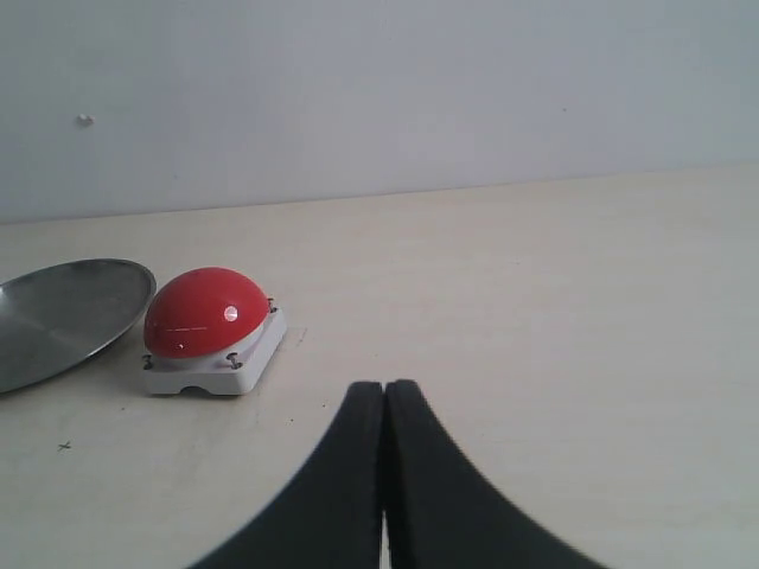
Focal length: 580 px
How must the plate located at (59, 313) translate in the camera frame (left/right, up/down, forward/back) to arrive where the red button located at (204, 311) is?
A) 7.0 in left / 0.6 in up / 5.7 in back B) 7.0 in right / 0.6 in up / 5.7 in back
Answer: B
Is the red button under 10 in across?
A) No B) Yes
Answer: B
